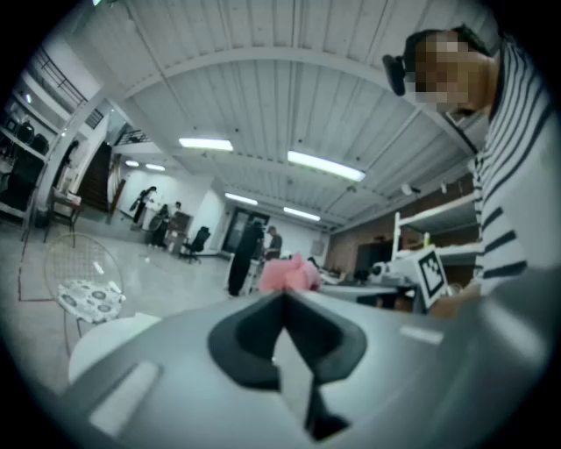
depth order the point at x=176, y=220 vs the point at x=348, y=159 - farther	the point at x=176, y=220
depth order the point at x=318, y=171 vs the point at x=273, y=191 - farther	the point at x=273, y=191
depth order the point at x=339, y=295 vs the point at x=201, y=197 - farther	the point at x=201, y=197
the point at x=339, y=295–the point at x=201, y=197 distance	445 cm
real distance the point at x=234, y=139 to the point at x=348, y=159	214 cm
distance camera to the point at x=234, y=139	223 cm
